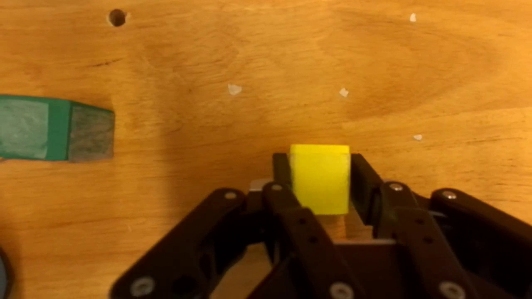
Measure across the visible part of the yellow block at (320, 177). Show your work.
True size ~ 3.6 cm
Edges: (320, 144), (320, 214)
Apparent size = 214 - 144 = 70 px
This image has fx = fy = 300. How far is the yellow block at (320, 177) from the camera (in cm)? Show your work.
Depth = focal length * true size / apparent size = 300 * 3.6 / 70 = 15.4 cm
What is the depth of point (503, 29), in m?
0.188
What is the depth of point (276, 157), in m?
0.158
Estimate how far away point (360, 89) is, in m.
0.186
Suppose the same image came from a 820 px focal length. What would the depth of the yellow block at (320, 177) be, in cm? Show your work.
Depth = focal length * true size / apparent size = 820 * 3.6 / 70 = 42.2 cm
